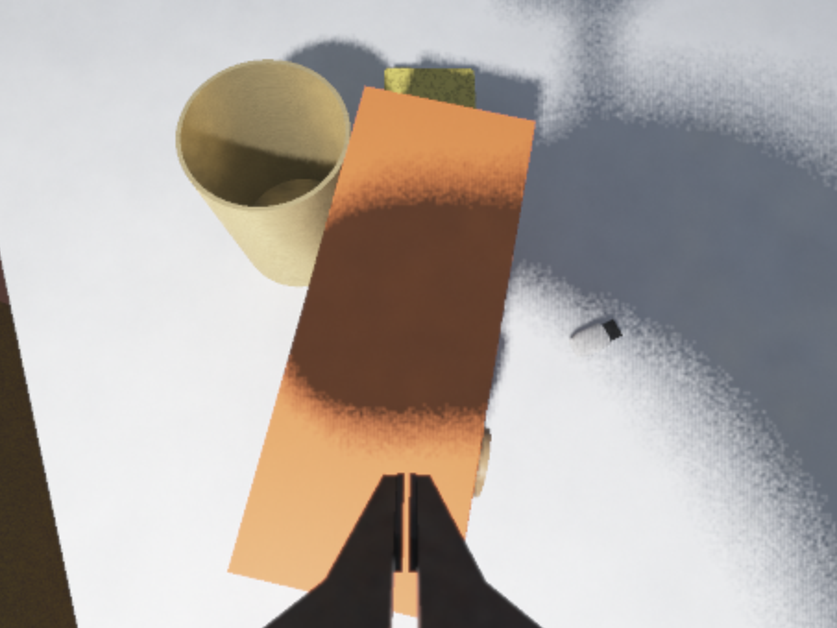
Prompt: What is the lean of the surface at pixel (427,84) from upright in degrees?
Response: 90 deg

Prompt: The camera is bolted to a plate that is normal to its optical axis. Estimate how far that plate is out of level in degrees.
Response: 13 deg

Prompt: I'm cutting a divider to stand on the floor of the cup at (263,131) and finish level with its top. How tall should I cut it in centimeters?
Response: 12.7 cm

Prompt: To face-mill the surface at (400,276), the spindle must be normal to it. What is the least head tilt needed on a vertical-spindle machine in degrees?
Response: 0 deg

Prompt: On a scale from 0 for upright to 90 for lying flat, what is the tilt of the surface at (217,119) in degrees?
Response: 0 deg

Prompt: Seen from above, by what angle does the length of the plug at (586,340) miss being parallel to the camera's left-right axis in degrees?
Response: 25 deg

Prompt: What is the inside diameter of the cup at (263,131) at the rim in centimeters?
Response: 7.8 cm

